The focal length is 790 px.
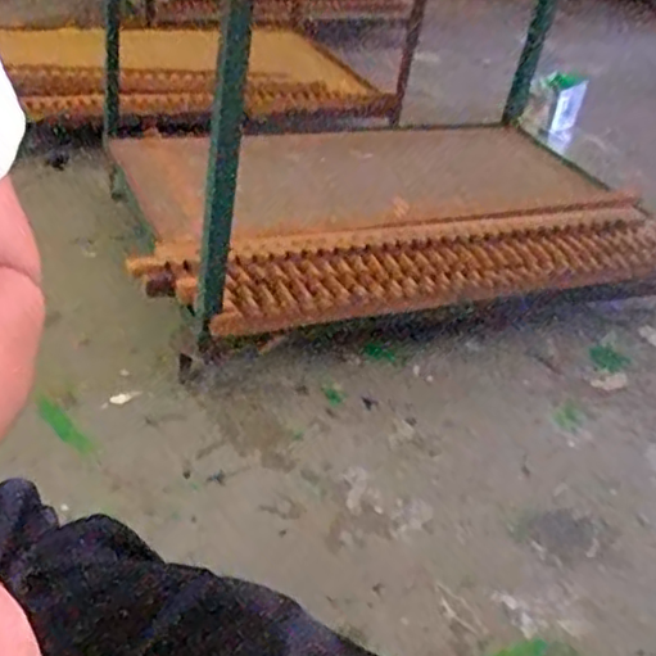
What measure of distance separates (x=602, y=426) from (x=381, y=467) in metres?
0.339

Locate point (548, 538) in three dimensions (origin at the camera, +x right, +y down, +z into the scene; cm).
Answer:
(26.4, 25.4, 97.0)

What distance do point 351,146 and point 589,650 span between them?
3.375 feet

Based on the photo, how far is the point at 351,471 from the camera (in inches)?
40.22

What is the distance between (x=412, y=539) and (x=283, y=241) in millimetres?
484

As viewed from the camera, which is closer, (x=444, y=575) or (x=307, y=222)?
(x=444, y=575)

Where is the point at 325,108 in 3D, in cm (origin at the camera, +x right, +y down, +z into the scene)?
(-0.9, -48.0, 177.7)

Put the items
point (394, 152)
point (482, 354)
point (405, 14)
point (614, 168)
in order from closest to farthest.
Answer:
point (482, 354) → point (394, 152) → point (614, 168) → point (405, 14)

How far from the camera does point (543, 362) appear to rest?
4.044 ft

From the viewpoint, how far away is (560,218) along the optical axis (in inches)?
54.61

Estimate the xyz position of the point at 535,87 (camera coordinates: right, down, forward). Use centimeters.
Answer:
(50.9, -59.2, 205.9)

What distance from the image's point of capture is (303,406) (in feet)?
3.609

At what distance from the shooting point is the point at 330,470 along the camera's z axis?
102.1 cm

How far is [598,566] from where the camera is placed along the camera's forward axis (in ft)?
3.108

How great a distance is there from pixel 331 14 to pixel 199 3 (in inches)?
23.60

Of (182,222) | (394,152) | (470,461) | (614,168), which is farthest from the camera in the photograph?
(614,168)

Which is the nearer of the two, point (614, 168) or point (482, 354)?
point (482, 354)

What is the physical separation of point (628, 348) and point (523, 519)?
444mm

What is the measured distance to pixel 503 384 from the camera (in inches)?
46.43

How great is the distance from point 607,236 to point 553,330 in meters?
0.185

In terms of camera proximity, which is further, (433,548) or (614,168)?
(614,168)

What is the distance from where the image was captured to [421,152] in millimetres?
1672

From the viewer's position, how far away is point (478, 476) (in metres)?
1.033
